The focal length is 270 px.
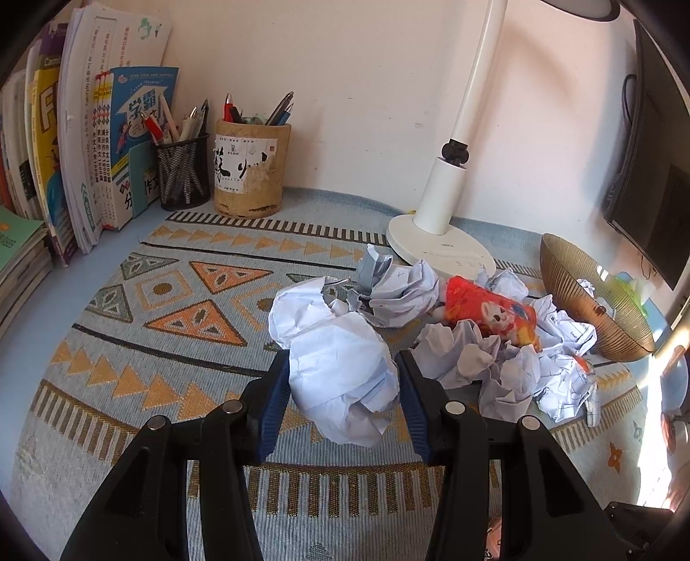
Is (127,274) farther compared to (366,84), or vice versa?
(366,84)

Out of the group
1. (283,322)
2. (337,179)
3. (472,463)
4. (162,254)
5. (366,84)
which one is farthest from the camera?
(337,179)

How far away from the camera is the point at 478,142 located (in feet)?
1.095

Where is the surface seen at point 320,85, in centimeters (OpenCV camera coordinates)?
(-3.0, -27.9, 28.7)

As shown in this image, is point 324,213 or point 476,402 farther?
point 324,213

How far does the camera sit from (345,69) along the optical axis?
0.272 m

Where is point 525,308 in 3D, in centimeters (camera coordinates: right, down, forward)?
(15.4, 1.7, 18.3)

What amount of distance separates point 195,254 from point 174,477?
0.773ft

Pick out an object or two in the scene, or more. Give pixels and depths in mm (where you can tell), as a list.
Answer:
- crumpled white paper ball (337, 363): 88 mm
- gold ribbed bowl (582, 311)
- red snack packet (492, 313): 167 mm
- dark monitor (651, 173)

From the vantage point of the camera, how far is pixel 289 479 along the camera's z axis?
11.2 centimetres

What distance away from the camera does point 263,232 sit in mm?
297

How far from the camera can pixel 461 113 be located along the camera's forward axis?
0.826 feet

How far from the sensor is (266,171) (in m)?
0.285

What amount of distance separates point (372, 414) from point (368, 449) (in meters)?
0.061

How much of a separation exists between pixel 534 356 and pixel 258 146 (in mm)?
329

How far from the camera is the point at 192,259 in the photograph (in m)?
0.235

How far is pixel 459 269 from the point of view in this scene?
0.936 feet

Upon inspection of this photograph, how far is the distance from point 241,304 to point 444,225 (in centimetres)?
28.1
